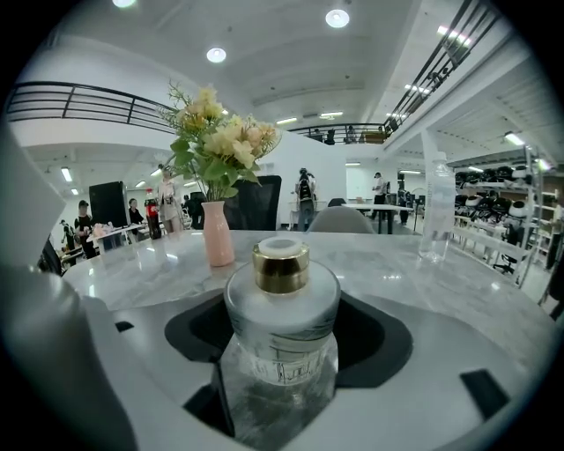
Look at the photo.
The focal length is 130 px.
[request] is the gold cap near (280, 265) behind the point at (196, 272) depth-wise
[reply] no
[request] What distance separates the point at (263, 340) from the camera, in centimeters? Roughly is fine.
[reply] Somewhere near 6 centimeters.
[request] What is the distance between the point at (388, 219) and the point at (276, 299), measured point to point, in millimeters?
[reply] 1637 millimeters or so.
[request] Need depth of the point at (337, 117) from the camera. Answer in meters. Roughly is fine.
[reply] Somewhere near 4.65 meters.
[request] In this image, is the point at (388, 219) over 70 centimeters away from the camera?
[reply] yes
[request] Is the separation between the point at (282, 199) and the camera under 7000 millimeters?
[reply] yes
